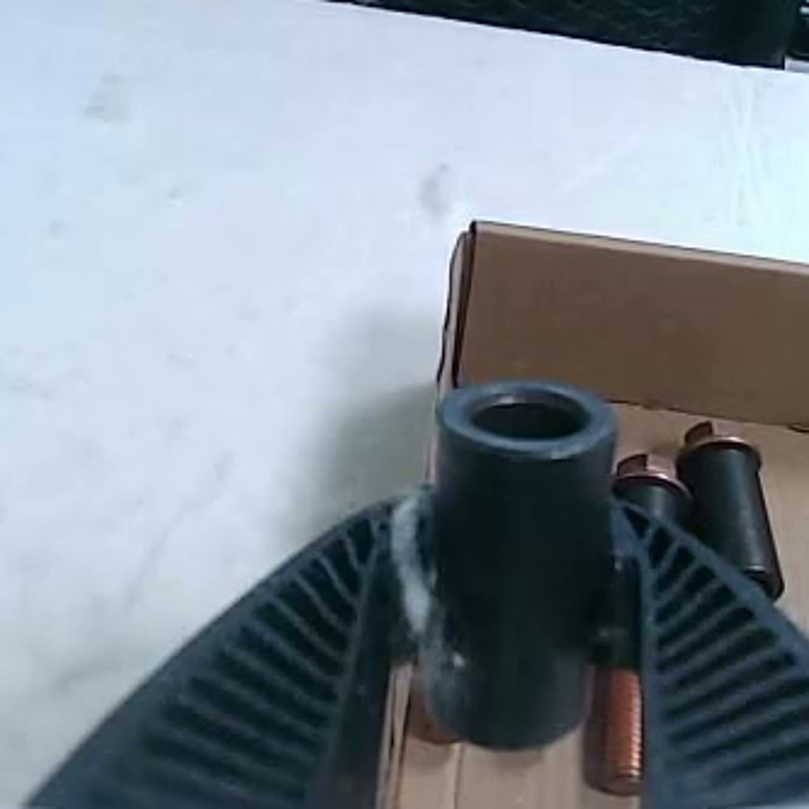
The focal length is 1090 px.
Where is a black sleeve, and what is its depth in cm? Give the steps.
Pixel: (525, 467)
Edge pixels: (504, 382), (504, 749)
Apparent size = 749 - 382 = 367 px
Real size: about 4.1 cm
Distance from the camera = focal length * real size / apparent size = 1090 * 4.1 / 367 = 12.2 cm
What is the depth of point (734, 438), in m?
0.264
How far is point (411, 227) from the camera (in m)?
0.339
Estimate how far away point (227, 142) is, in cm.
35.9
